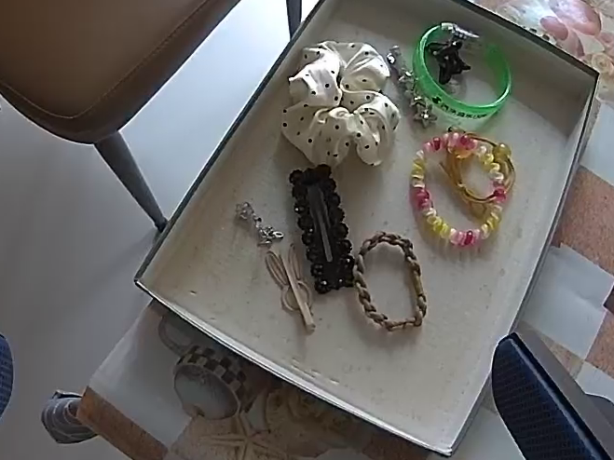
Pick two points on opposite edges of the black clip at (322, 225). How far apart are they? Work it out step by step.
Real size ~ 8.1 cm
Edges: (307, 167), (339, 290)
Size in pixels = sqrt((339 - 307)**2 + (290 - 167)**2) = 127 px
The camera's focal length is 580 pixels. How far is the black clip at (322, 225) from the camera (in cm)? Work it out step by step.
Distance from the camera = focal length * real size / size in pixels = 580 * 8.1 / 127 = 37.0 cm
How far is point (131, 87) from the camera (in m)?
0.587
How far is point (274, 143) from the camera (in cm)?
39.2
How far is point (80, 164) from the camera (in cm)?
102.9
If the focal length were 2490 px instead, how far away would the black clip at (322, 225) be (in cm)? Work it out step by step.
Distance from the camera = focal length * real size / size in pixels = 2490 * 8.1 / 127 = 158.8 cm
